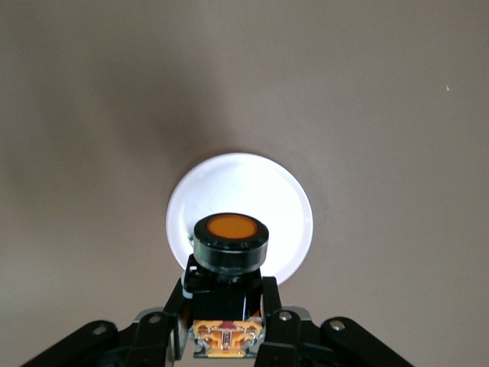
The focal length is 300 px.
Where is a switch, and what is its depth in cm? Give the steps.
Pixel: (229, 233)
Edge pixels: (186, 283), (259, 286)
Size in pixels = √((259 − 186)² + (286 − 283)²) = 73 px
True size ≈ 3.3 cm
Depth = focal length × true size / size in pixels = 300 × 3.3 / 73 = 13.6 cm
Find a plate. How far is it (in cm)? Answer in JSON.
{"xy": [286, 199], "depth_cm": 38.0}
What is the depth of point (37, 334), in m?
0.410
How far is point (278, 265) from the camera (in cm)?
39.3
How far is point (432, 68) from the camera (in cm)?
36.2
